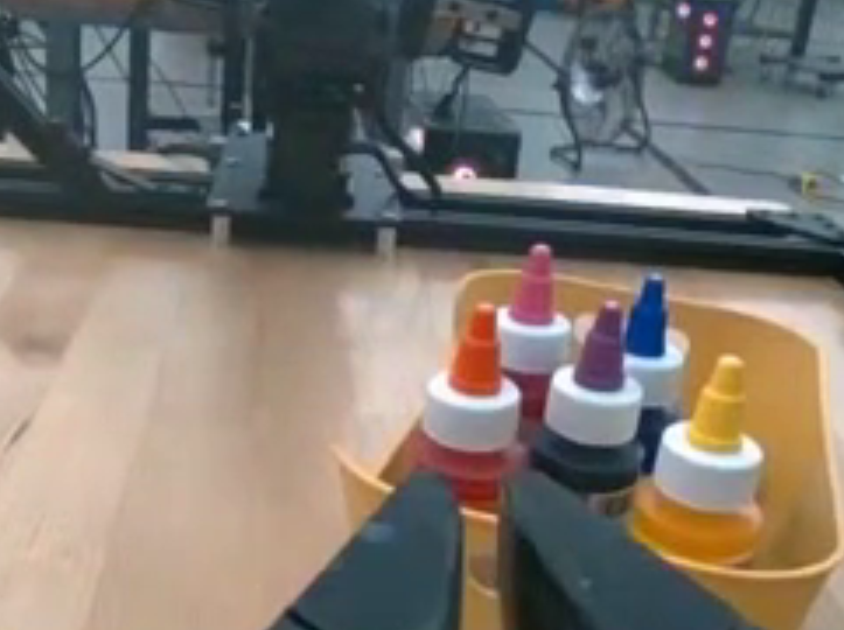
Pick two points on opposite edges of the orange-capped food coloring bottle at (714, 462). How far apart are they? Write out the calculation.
Real span ≈ 2.6 cm
Endpoints: (660, 462), (761, 462)
Span in the image = 761 − 660 = 101 px
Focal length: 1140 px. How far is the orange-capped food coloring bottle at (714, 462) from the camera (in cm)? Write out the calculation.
Depth = focal length × real span / span in the image = 1140 × 2.6 / 101 = 29.3 cm
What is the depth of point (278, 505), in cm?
44.5
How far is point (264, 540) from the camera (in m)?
0.421
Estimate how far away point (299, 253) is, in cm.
72.5
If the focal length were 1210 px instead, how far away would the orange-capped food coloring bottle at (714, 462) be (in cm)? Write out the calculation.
Depth = focal length × real span / span in the image = 1210 × 2.6 / 101 = 31.1 cm
